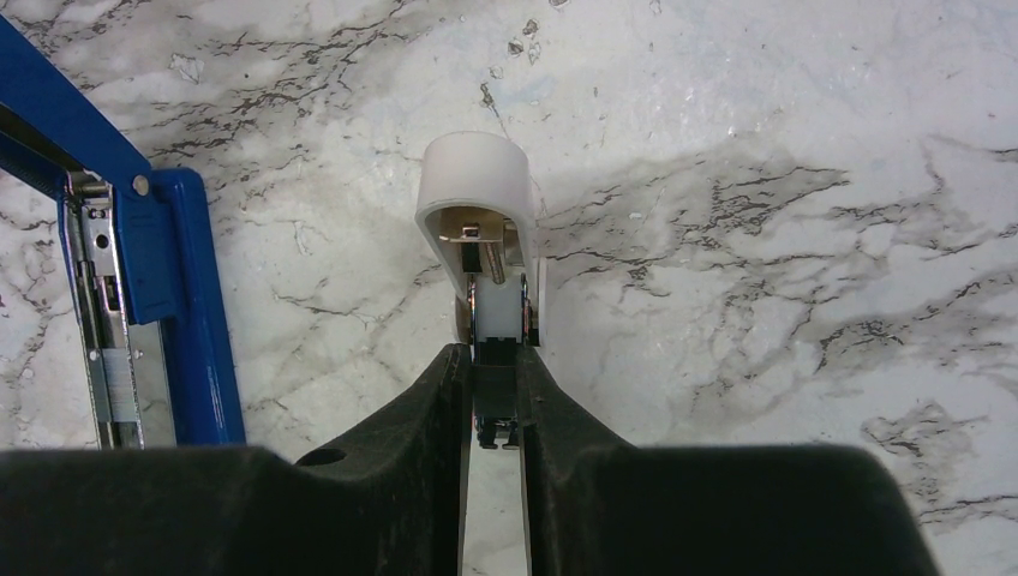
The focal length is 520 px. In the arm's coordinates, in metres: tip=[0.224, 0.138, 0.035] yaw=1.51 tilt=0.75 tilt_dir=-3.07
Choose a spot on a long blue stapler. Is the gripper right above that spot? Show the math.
Long blue stapler: at (136, 228)
Going straight down, the gripper lands at: (493, 356)
Gap right in the picture ≈ -0.106 m
Gap up in the picture ≈ 0.037 m
Picture right, in the arm's axes = (cos(yaw), sin(yaw)) = (cos(1.51), sin(1.51)) = (0.061, 0.998)
Picture up, in the arm's axes = (-sin(yaw), cos(yaw)) = (-0.998, 0.061)
Move = gap right * picture right + gap up * picture up = -0.106 * (0.061, 0.998) + 0.037 * (-0.998, 0.061) = (-0.043, -0.104) m
Target = tip + move = (0.224, 0.138) + (-0.043, -0.104) = (0.181, 0.034) m
Distance to move = sqrt((-0.043)^2 + (-0.104)^2) = 0.113 m
Lined up (within 0.02 m)? 0.113 >= 0.02, so no
